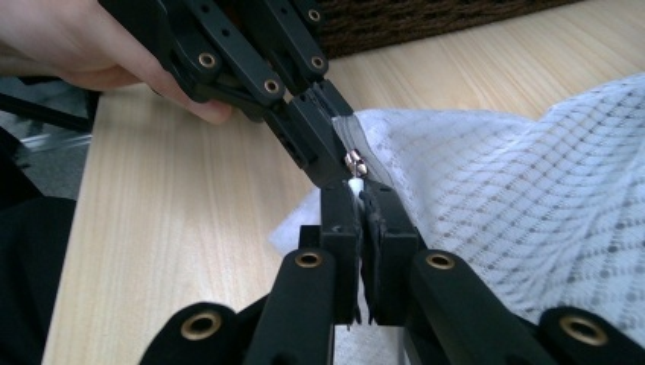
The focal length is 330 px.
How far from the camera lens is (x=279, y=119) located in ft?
0.406

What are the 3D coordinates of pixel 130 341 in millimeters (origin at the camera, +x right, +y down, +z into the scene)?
(-90, 74, 153)

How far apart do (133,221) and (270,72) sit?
5.15 inches

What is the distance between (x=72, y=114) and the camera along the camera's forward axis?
3.700ft

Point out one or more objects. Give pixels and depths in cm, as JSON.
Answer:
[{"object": "bag", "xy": [517, 189], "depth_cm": 15.0}, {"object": "metal slider", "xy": [353, 163], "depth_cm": 10.4}]

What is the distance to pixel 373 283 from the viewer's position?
77mm

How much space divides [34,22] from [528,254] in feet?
0.770

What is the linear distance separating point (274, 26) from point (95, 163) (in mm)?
168

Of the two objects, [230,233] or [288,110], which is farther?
[230,233]

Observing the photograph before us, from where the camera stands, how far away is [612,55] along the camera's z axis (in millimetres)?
225

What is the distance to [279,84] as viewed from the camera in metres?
0.121

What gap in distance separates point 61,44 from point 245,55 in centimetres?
9.9

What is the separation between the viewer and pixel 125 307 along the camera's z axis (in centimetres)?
16.3

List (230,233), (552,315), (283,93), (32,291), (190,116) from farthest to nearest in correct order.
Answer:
(32,291), (190,116), (230,233), (283,93), (552,315)

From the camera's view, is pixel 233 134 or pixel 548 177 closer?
pixel 548 177

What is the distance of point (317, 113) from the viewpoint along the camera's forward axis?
0.124 m

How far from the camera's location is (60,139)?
46.87 inches

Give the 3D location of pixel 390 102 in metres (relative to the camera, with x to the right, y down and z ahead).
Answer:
(0.046, -0.054, 0.222)
